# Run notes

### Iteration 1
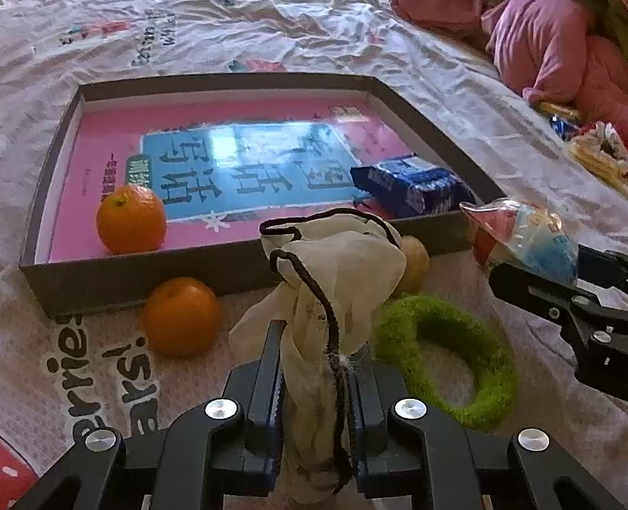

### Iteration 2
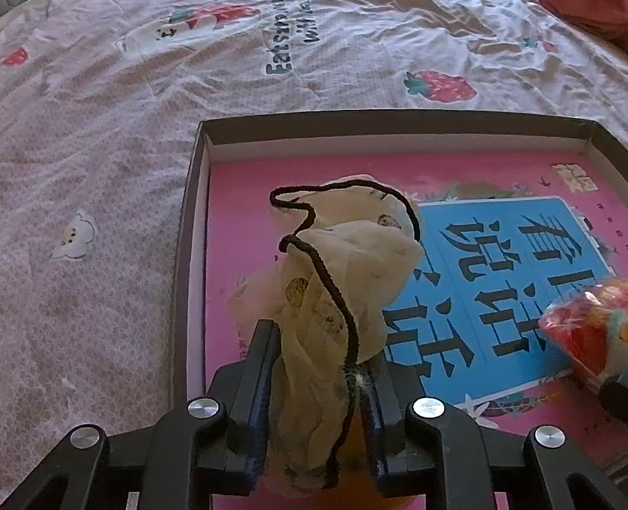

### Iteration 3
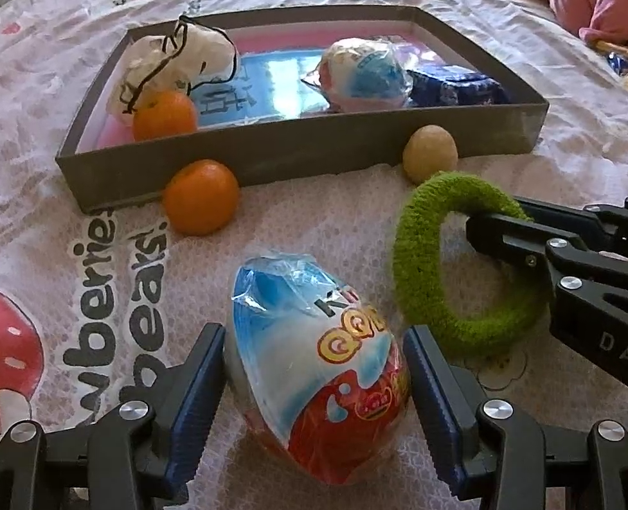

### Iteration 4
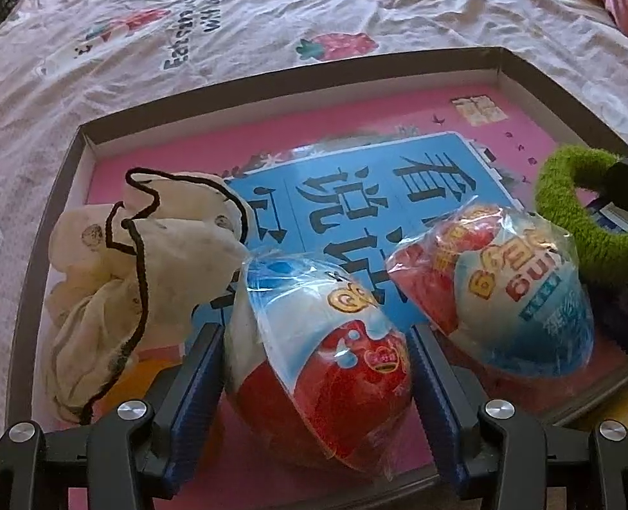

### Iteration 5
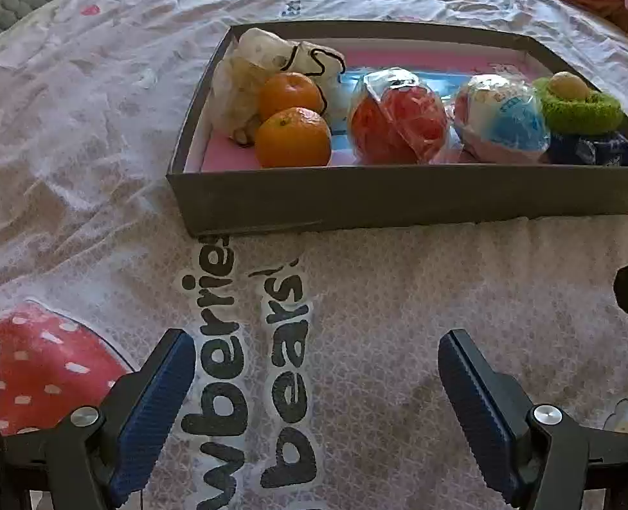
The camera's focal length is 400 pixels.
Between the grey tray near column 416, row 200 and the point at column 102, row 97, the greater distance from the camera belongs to the point at column 102, row 97.
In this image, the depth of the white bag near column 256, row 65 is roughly 0.227 m.
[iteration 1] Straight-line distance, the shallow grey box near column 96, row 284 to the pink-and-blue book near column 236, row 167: 0.144 m.
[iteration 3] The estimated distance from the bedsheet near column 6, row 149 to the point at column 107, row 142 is 0.092 m.
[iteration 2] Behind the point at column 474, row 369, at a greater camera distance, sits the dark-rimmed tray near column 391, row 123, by 0.081 m.
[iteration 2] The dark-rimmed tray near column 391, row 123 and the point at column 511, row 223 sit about 0.097 m from each other.
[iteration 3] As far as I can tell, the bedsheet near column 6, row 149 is 0.222 m from the camera.
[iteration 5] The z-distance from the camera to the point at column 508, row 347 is 0.141 m.
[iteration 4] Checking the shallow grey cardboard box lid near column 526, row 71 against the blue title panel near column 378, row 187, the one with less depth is the blue title panel.
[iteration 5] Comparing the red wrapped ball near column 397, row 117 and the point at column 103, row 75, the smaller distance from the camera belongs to the red wrapped ball near column 397, row 117.
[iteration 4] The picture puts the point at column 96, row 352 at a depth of 0.092 m.
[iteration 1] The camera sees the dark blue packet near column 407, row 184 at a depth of 0.248 m.
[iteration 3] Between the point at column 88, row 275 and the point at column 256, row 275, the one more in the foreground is the point at column 256, row 275.
